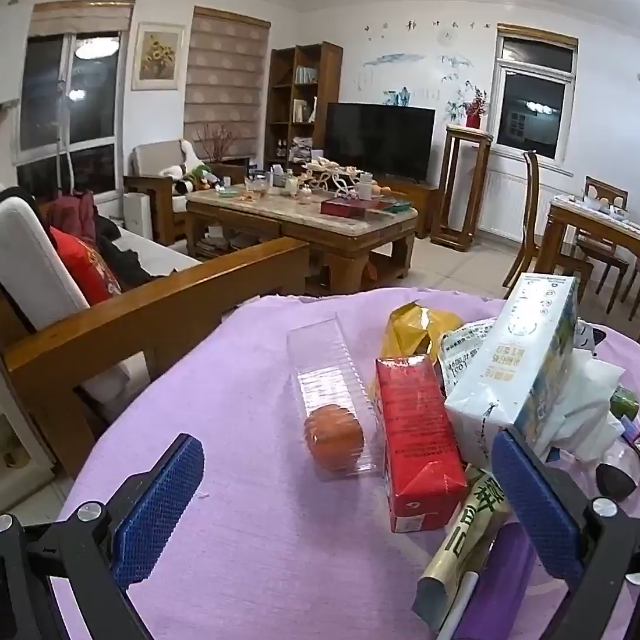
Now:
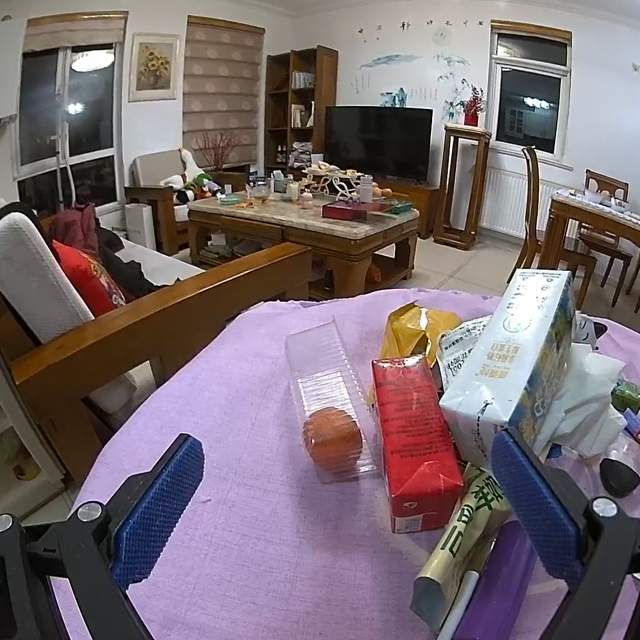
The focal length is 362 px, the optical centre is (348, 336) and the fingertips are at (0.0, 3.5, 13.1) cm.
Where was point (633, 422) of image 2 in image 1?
[629, 429]
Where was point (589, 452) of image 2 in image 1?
[586, 457]
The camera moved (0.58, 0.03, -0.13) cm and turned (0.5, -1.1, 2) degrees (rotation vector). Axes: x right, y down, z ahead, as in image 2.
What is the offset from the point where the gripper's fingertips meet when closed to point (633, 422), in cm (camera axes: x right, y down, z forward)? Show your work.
In image 1: (629, 429)
Lens distortion: too large to triangulate
Estimated depth ≈ 22.7 cm
Right of the camera ≈ 24.1 cm
Down from the camera ≈ 7.3 cm
From the fingertips = (right, down, depth) - fingertips = (24.1, 7.3, 22.7) - (0.0, 3.5, 13.1) = (24.1, 3.8, 9.6) cm
If I closed now, would that point be between the fingertips? no
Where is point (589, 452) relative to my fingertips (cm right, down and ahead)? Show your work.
In image 1: (586, 457)
Lens distortion: too large to triangulate
Estimated depth ≈ 20.1 cm
Right of the camera ≈ 16.8 cm
Down from the camera ≈ 8.1 cm
From the fingertips = (right, down, depth) - fingertips = (16.8, 8.1, 20.1) - (0.0, 3.5, 13.1) = (16.8, 4.6, 7.0) cm
If I closed now, would that point be between the fingertips? no
